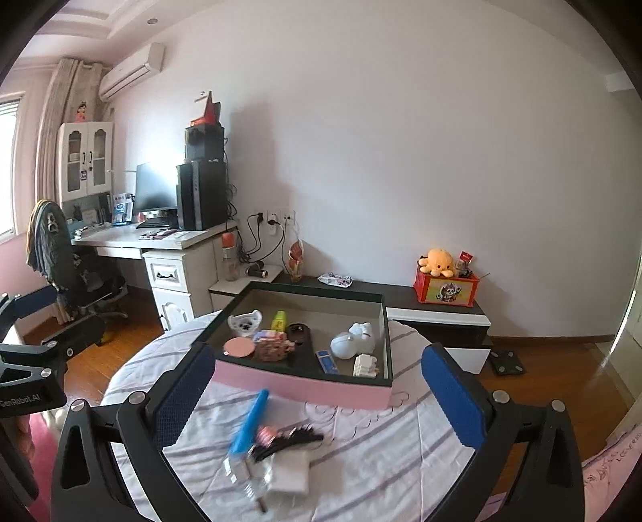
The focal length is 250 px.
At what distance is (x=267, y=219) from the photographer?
4.659ft

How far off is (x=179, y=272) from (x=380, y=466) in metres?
1.110

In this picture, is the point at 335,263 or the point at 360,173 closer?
the point at 360,173

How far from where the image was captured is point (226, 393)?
11.75 inches

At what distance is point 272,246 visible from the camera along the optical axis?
146.1 cm

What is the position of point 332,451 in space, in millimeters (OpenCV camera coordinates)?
(18, 196, 224)

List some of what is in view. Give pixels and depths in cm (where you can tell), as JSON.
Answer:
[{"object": "round table", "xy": [381, 461], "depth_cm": 20.8}, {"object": "pink box", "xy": [304, 387], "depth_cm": 28.7}, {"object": "yellow plush", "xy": [439, 261], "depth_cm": 111.2}, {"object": "blue card", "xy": [327, 361], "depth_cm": 34.7}, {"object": "desk", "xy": [162, 244], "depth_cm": 100.9}, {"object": "clear packet", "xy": [277, 470]}]

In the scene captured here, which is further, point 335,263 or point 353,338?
point 335,263

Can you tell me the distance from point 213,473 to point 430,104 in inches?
62.57

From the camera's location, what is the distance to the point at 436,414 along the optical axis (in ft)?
0.856

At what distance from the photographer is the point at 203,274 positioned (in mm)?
1165

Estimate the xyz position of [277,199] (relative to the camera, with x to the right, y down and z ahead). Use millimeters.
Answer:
(-221, -435, 1370)

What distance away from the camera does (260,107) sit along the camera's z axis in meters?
1.191

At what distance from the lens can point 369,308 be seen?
48.3 centimetres

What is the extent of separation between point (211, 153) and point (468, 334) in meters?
1.630

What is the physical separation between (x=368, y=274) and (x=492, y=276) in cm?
80.4

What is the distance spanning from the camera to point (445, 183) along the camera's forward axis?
3.760 ft

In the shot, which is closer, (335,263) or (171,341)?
(171,341)
